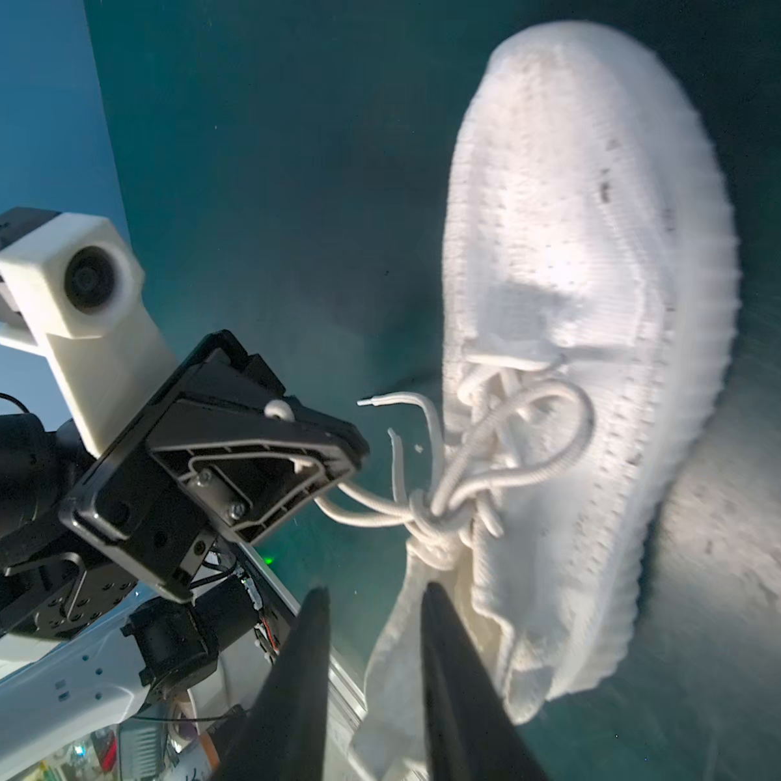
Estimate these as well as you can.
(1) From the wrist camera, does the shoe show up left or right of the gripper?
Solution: Right
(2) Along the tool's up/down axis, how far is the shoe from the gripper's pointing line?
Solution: Up: 49 mm
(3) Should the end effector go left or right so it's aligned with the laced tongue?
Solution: Right
